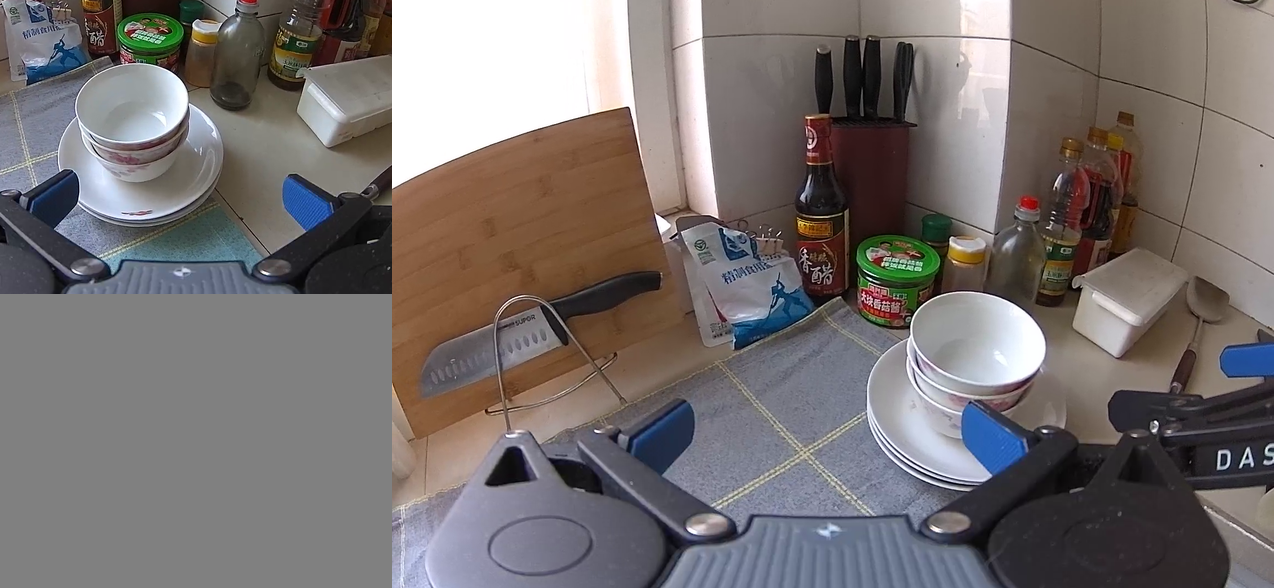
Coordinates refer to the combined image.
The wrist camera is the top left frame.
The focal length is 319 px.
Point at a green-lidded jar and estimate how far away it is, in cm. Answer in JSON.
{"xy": [150, 40], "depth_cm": 46.7}
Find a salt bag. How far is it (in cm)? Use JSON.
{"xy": [44, 40], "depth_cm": 48.0}
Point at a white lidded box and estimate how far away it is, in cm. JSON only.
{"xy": [363, 99], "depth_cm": 38.7}
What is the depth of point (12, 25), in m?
0.47
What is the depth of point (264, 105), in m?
0.48
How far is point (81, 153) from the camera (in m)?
0.36
